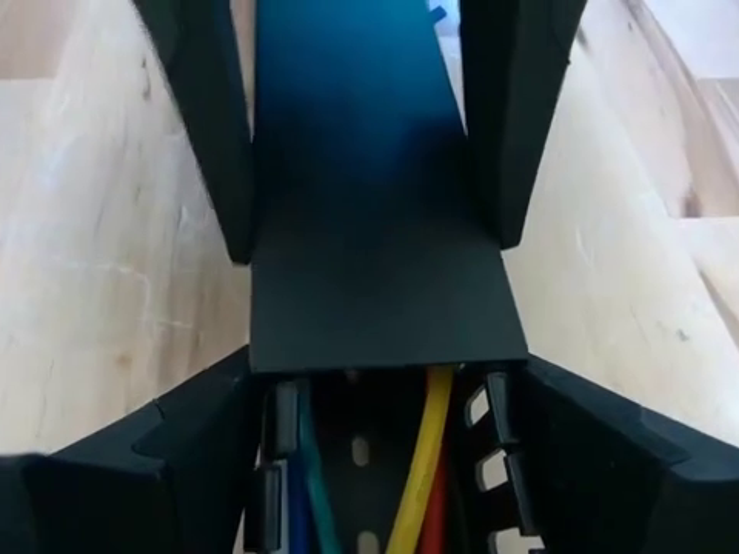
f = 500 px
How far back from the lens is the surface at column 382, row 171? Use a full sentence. From where the picture was taken, the surface at column 382, row 171 is about 0.112 metres away.
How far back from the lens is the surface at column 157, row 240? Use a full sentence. From where the picture was taken, the surface at column 157, row 240 is about 0.155 metres away.
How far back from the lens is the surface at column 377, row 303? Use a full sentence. From where the picture was taken, the surface at column 377, row 303 is about 0.094 metres away.
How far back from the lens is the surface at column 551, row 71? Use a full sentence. From where the picture was taken, the surface at column 551, row 71 is about 0.098 metres away.
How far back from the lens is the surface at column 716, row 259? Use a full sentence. From where the picture was taken, the surface at column 716, row 259 is about 0.172 metres away.
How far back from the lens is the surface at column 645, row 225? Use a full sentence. From where the picture was taken, the surface at column 645, row 225 is about 0.177 metres away.
